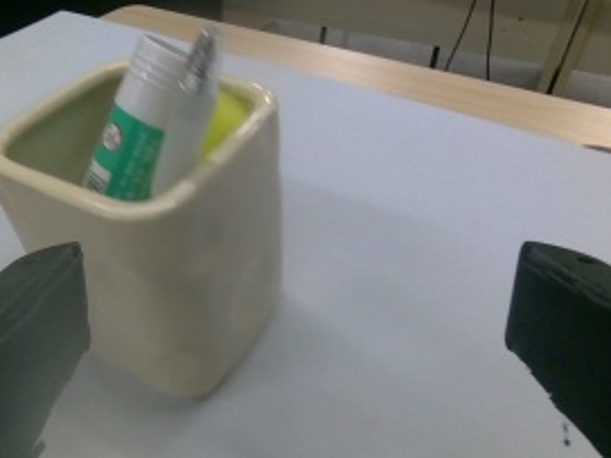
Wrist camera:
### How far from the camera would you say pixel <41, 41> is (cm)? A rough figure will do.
47 cm

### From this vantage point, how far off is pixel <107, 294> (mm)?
153 mm

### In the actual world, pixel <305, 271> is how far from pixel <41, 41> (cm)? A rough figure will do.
40 cm

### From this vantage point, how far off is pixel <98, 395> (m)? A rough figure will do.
0.20 m

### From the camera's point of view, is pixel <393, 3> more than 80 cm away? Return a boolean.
true

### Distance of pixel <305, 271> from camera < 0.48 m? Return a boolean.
true

